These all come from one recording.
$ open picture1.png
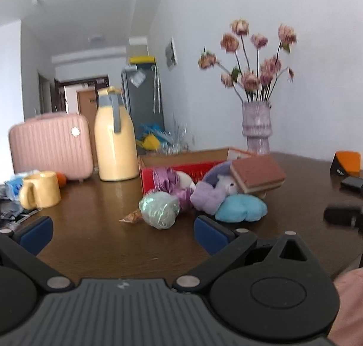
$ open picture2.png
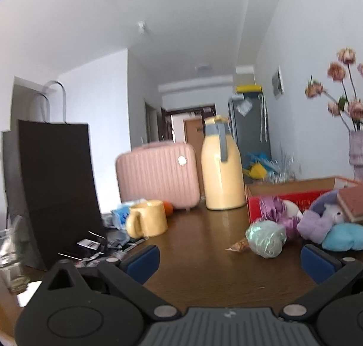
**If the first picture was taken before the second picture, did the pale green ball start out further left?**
Yes

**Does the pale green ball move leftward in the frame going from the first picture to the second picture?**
No

